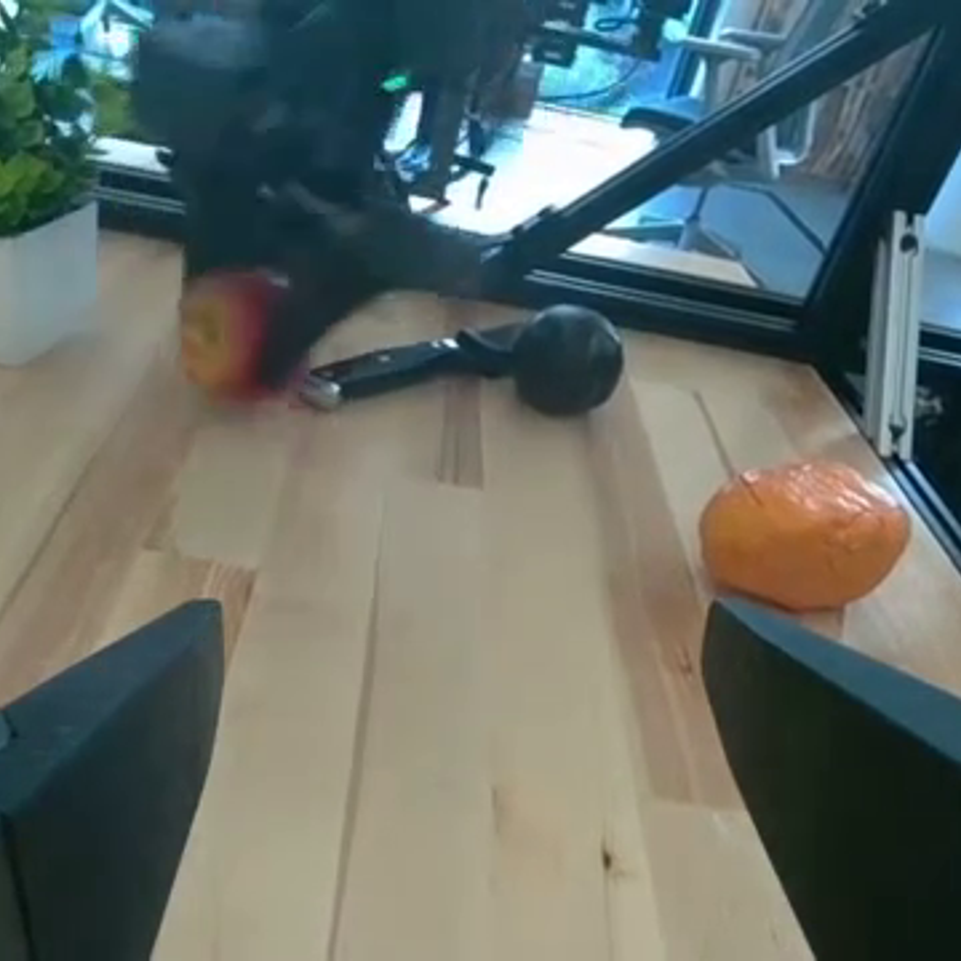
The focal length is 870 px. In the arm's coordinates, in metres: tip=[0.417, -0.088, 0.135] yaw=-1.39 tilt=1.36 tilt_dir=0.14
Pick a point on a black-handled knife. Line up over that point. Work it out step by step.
Black-handled knife: at (409, 361)
Where the gripper would land: below the picture
Error right in the picture: about 0.013 m
Error up in the picture: about 0.339 m
Picture right, in the arm's axes = (cos(yaw), sin(yaw)) = (cos(-1.39), sin(-1.39)) = (0.180, -0.984)
Picture up, in the arm's axes = (-sin(yaw), cos(yaw)) = (0.984, 0.180)
Move = error right * picture right + error up * picture up = 0.013 * (0.180, -0.984) + 0.339 * (0.984, 0.180) = (0.336, 0.048) m
Goal = tip + move = (0.417, -0.088) + (0.336, 0.048) = (0.753, -0.040) m
Length of the move = sqrt(0.336^2 + 0.048^2) = 0.339 m
Lined up to begin with (within 0.02 m)? 0.339 >= 0.02, so no
